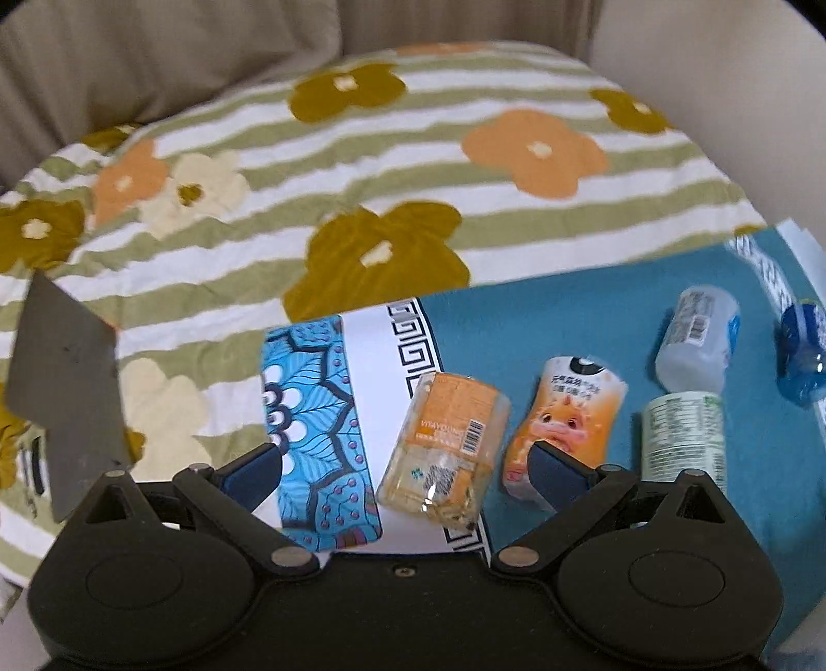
Edge to edge, the orange label at x=457, y=411 spans 1.4 inches.
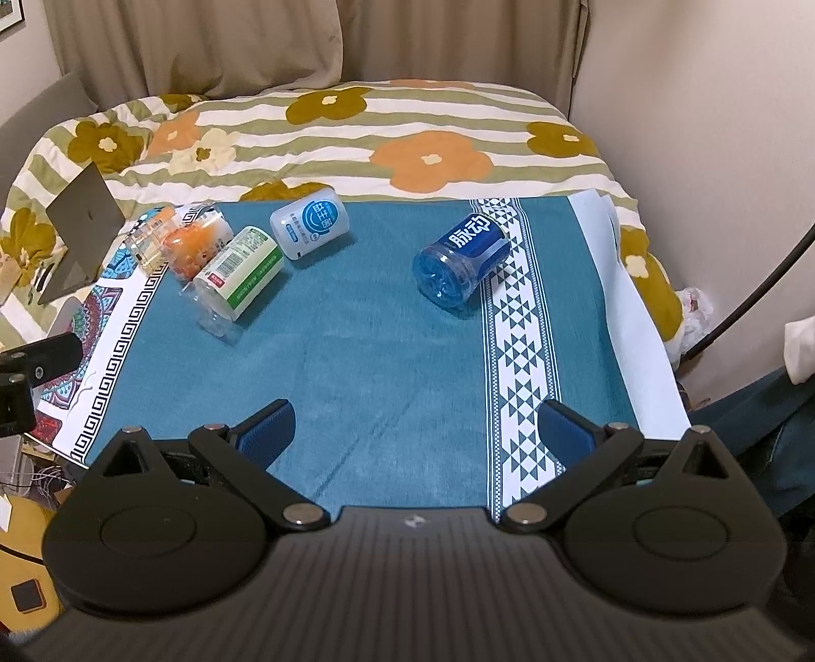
Edge to edge, the blue logo at x=321, y=215 spans 1.5 inches.
